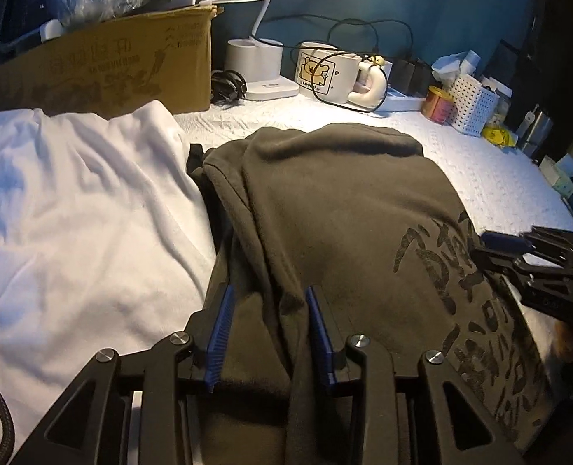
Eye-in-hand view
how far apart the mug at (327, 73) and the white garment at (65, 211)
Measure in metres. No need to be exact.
I get 0.34 m.
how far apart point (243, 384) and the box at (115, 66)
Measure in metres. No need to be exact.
I get 0.26 m.
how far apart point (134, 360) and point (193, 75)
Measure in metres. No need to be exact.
I get 0.26 m.
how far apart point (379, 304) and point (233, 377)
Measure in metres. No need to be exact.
I get 0.08 m.
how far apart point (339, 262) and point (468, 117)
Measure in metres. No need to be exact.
I get 0.48 m.
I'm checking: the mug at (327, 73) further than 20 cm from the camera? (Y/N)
Y
